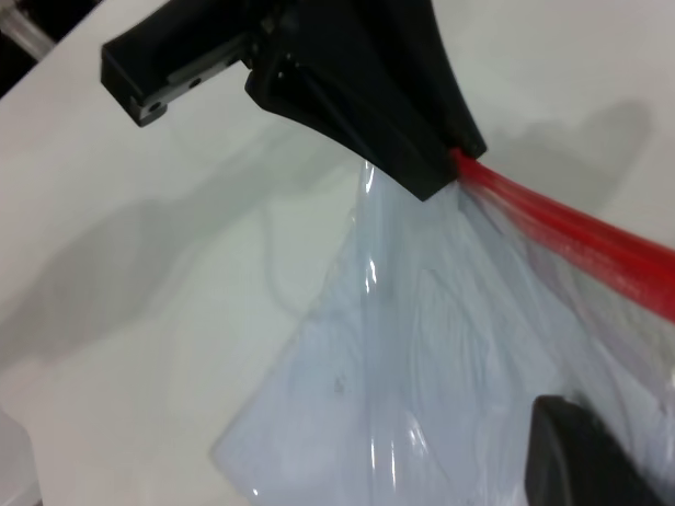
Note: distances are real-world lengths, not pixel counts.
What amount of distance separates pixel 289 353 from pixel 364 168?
130mm

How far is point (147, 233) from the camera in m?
0.52

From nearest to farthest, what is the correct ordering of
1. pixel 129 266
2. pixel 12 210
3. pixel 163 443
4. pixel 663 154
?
pixel 663 154 < pixel 163 443 < pixel 129 266 < pixel 12 210

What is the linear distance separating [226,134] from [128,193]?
0.10 m

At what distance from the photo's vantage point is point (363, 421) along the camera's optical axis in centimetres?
37.6

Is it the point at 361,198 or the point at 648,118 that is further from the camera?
the point at 361,198

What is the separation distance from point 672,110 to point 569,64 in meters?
0.07

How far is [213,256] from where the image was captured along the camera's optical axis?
1.552ft

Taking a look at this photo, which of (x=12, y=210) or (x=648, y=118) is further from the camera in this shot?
(x=12, y=210)

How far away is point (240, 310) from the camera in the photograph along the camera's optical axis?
43.7 cm

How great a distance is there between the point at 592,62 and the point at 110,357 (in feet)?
1.22

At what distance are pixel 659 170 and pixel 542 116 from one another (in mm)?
74

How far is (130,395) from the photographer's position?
1.480 feet

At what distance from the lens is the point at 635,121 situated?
35.7 cm

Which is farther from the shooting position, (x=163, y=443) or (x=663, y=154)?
(x=163, y=443)

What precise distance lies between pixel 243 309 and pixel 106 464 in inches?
5.29

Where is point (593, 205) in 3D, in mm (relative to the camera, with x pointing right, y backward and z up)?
(131, -346, 24)

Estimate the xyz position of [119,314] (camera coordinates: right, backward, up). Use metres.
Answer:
(-0.161, -0.495, -0.046)

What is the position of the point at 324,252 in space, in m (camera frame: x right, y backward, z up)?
(-0.008, -0.423, 0.000)

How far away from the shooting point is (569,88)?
1.267ft

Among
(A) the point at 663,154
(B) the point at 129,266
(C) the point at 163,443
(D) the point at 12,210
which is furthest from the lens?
(D) the point at 12,210

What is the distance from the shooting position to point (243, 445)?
38.8 cm

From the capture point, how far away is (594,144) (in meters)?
0.36
